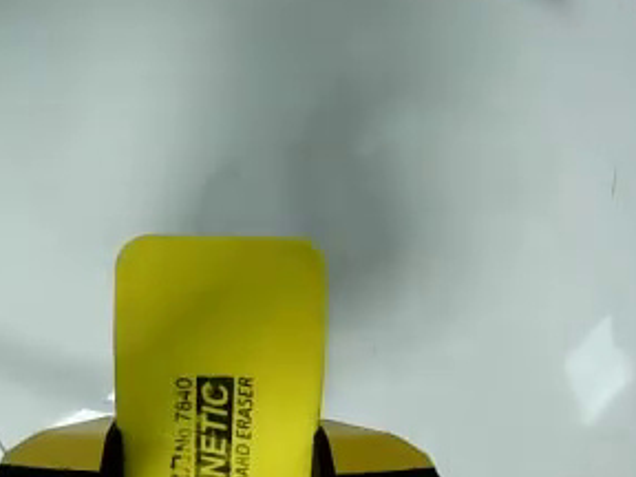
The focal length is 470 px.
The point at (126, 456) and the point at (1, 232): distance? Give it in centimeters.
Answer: approx. 12.3 centimeters
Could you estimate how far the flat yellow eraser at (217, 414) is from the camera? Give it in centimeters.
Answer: approx. 9.1 centimeters
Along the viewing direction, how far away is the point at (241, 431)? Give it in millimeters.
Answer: approx. 91 millimeters
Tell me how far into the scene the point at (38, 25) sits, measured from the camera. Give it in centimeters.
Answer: approx. 16.2 centimeters
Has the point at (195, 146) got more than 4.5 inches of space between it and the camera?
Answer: yes
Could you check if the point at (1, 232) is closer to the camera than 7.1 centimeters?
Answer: no
